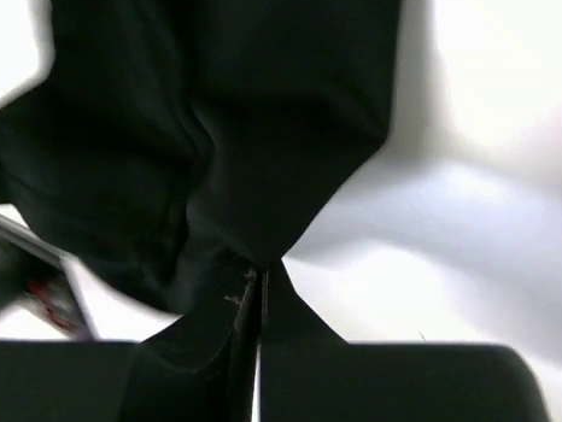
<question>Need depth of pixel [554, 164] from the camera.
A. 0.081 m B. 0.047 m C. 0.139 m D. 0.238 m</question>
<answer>C. 0.139 m</answer>
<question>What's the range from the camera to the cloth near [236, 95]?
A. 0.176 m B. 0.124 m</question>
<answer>A. 0.176 m</answer>
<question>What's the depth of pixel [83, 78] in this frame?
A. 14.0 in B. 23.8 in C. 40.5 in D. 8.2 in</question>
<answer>D. 8.2 in</answer>
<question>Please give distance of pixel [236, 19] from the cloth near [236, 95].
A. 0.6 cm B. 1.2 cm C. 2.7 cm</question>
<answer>C. 2.7 cm</answer>
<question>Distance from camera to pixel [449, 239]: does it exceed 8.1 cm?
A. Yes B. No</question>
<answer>A. Yes</answer>
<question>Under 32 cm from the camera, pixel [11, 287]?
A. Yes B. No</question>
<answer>B. No</answer>
